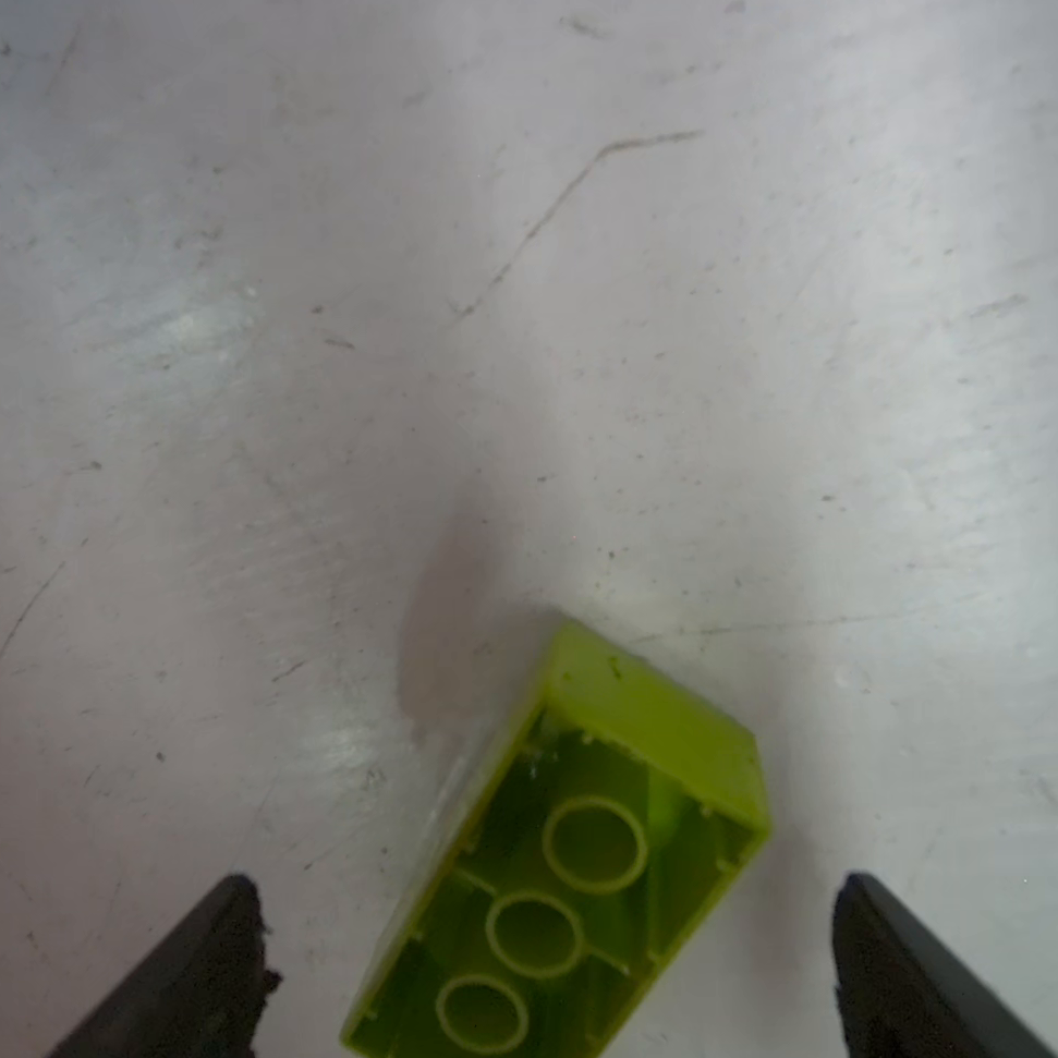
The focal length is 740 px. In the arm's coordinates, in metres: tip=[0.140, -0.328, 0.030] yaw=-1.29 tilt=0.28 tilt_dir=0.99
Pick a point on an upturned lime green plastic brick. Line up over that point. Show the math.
Upturned lime green plastic brick: pixel (564, 874)
Going straight down, the gripper lands at: (544, 919)
Gap right in the image ≈ 0.003 m
Gap up in the image ≈ 0.007 m
Image right, in the arm's axes = (cos(yaw), sin(yaw)) = (cos(-1.29), sin(-1.29)) = (0.277, -0.961)
Image up, in the arm's axes = (-sin(yaw), cos(yaw)) = (0.961, 0.277)
Move = gap right * image right + gap up * image up = 0.003 * (0.277, -0.961) + 0.007 * (0.961, 0.277) = (0.008, -0.001) m
Target = tip + move = (0.140, -0.328) + (0.008, -0.001) = (0.148, -0.329) m
Length of the move = sqrt(0.008^2 + (-0.001)^2) = 0.008 m
Lined up before moving (within 0.02 m)? 0.008 < 0.02, so yes
